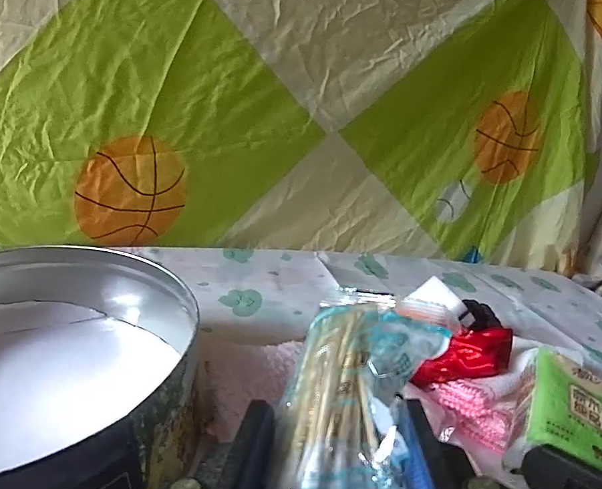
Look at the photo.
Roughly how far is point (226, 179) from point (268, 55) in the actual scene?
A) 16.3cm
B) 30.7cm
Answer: A)
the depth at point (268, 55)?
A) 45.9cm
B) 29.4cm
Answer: A)
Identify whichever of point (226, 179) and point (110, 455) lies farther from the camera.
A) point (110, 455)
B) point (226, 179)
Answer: B)
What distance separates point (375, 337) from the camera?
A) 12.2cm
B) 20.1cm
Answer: A)
